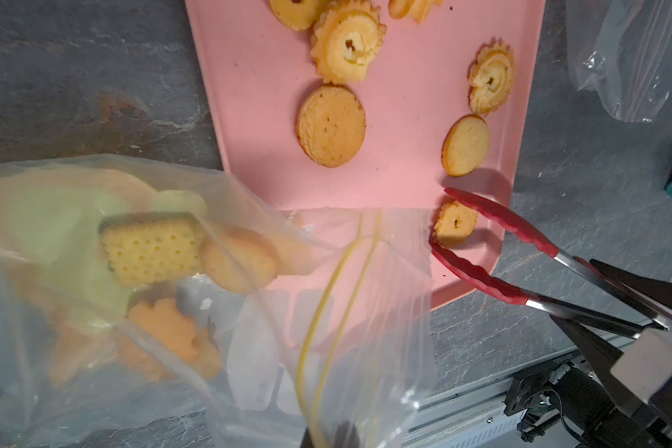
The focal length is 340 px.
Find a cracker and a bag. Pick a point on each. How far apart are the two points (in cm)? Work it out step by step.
Cracker: pixel (152, 252), depth ≈ 16.7 cm
Bag: pixel (122, 290), depth ≈ 17.8 cm
Gap in the image plane ≈ 2.9 cm
Depth gap = 17.8 − 16.7 = 1.1 cm
Straight-line distance = √(gap in the image plane² + depth gap²) = √(2.9² + 1.1²) = 3.1 cm
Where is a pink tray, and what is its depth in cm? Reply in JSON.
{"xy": [254, 56], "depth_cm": 16.8}
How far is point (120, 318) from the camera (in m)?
0.182
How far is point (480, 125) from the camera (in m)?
0.244
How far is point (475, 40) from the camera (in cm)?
22.0
